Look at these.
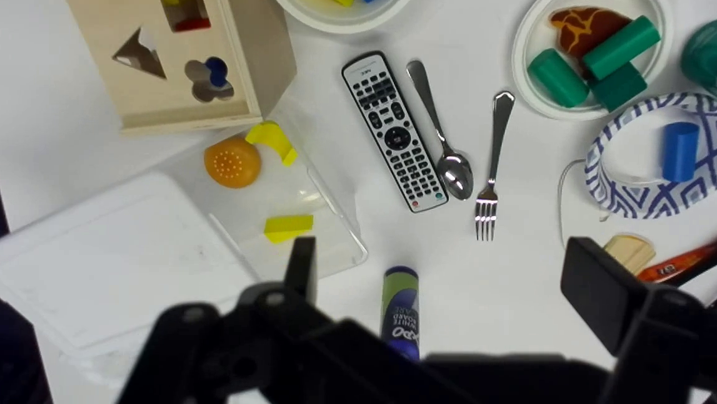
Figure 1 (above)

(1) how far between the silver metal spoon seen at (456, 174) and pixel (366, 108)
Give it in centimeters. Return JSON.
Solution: {"estimate_cm": 13.6}
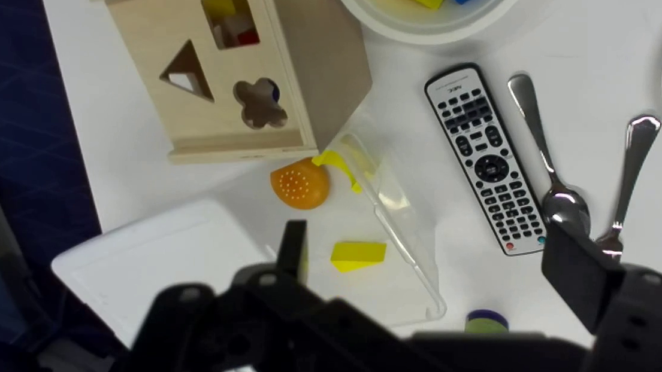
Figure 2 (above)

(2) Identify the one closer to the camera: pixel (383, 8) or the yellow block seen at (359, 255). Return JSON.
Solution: {"estimate": "pixel (383, 8)"}
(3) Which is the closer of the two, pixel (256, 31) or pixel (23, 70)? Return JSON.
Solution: {"estimate": "pixel (256, 31)"}
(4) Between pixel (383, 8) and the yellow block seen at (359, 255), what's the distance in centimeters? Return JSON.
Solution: {"estimate_cm": 29.1}
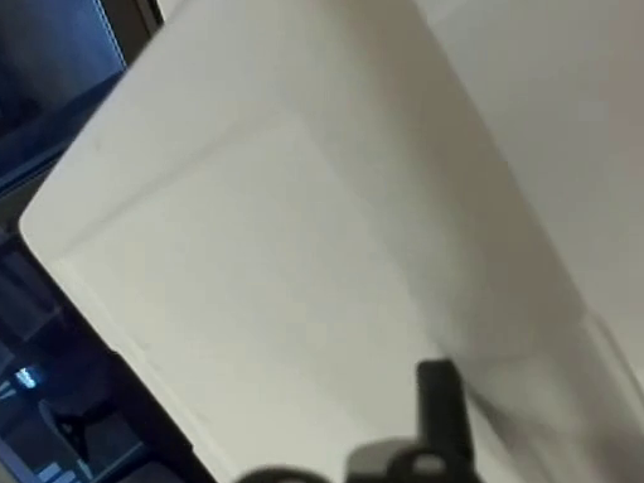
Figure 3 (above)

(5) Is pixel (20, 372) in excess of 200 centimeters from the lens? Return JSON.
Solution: {"estimate": true}
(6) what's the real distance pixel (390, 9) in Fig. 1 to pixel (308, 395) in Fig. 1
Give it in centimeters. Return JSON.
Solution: {"estimate_cm": 38.8}
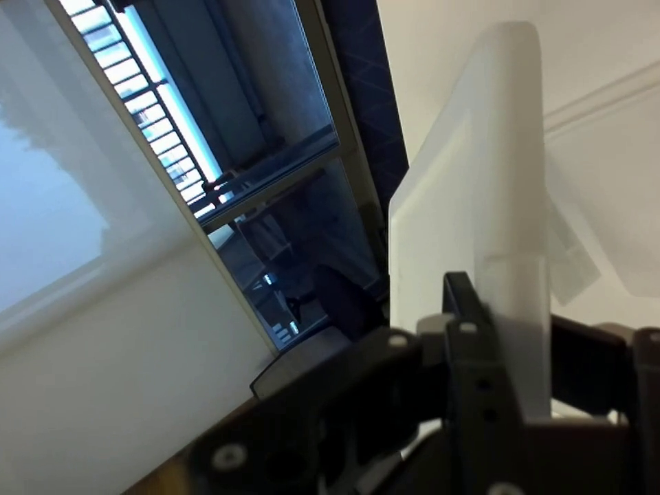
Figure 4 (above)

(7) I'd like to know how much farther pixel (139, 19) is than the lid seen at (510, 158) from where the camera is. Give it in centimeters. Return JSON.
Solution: {"estimate_cm": 268.0}
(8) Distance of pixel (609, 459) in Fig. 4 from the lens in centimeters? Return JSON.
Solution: {"estimate_cm": 7.7}
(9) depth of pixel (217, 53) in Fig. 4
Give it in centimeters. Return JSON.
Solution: {"estimate_cm": 302.1}
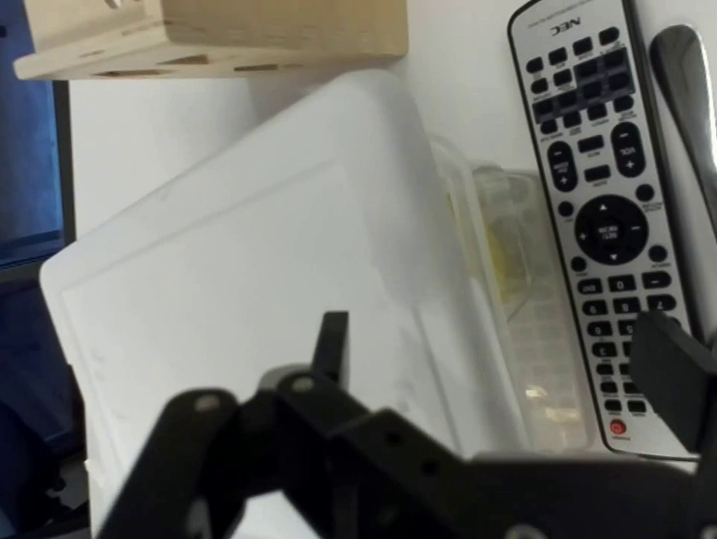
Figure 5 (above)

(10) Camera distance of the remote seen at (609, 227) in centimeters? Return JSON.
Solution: {"estimate_cm": 23.1}
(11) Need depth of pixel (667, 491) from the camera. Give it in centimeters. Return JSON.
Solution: {"estimate_cm": 8.6}
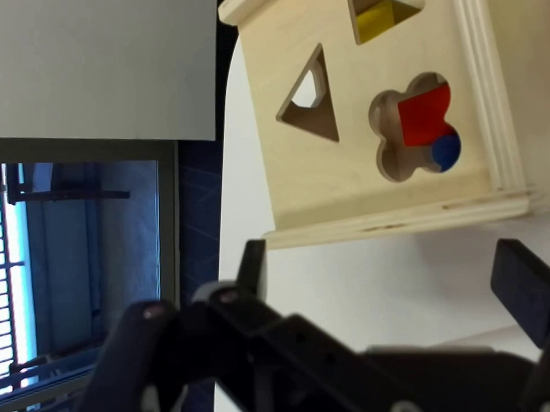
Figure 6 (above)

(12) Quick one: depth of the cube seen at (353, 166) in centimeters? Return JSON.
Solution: {"estimate_cm": 18.4}
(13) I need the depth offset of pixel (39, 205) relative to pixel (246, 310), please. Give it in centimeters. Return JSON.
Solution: {"estimate_cm": 268.6}
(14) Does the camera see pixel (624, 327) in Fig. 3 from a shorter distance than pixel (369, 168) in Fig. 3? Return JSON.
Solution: {"estimate": false}
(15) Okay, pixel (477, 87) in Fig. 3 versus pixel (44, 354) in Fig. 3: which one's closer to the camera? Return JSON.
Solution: {"estimate": "pixel (477, 87) in Fig. 3"}
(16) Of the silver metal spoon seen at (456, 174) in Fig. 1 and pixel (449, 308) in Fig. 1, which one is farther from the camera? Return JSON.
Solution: {"estimate": "pixel (449, 308) in Fig. 1"}
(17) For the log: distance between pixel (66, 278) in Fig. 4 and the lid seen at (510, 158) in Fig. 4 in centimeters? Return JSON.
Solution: {"estimate_cm": 206.3}
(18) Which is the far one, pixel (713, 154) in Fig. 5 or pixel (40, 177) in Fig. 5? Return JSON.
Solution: {"estimate": "pixel (40, 177) in Fig. 5"}
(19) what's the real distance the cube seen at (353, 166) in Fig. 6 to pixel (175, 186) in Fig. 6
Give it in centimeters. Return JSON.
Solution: {"estimate_cm": 229.1}
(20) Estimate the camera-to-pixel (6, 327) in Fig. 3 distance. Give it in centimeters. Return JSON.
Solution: {"estimate_cm": 292.9}
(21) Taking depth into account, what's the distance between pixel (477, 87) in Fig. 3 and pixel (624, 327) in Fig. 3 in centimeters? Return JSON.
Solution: {"estimate_cm": 10.2}
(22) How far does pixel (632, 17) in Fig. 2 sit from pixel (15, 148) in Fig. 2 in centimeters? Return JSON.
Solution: {"estimate_cm": 228.2}
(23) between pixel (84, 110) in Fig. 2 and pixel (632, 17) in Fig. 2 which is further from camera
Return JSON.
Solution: {"estimate": "pixel (84, 110) in Fig. 2"}
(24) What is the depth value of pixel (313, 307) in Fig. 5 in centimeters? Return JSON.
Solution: {"estimate_cm": 19.1}
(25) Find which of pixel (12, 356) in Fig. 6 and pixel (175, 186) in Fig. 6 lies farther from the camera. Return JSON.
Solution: {"estimate": "pixel (12, 356) in Fig. 6"}
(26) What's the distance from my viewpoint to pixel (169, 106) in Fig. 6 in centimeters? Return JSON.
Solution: {"estimate_cm": 202.5}
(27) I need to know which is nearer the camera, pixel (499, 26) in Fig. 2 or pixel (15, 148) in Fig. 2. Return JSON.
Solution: {"estimate": "pixel (499, 26) in Fig. 2"}
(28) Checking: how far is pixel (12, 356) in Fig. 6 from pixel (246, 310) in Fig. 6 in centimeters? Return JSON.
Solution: {"estimate_cm": 330.8}
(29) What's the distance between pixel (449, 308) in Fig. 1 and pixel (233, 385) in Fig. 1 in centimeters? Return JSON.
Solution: {"estimate_cm": 62.1}
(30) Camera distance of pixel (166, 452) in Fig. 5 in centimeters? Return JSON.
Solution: {"estimate_cm": 9.7}
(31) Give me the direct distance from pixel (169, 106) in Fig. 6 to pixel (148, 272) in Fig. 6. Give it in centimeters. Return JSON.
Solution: {"estimate_cm": 102.1}
